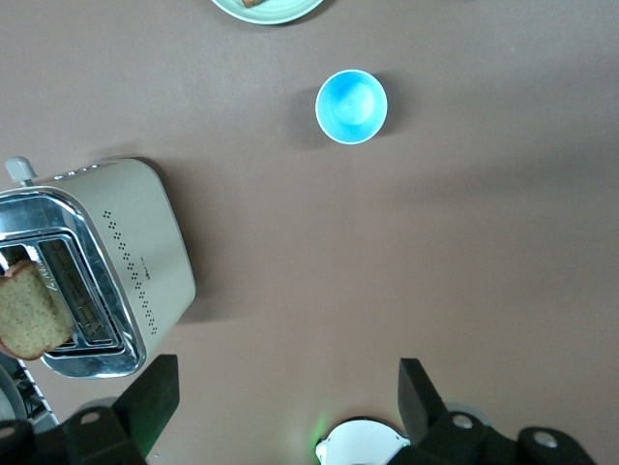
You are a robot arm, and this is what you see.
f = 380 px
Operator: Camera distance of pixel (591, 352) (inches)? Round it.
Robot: 22 inches.
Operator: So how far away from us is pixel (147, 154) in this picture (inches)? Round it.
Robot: 21 inches.
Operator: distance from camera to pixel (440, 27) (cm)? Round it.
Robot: 43 centimeters.
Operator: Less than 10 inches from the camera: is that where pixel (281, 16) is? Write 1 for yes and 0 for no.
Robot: 0
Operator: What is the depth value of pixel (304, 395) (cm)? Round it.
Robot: 68 centimeters.
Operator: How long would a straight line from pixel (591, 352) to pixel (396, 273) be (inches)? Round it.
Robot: 13 inches.
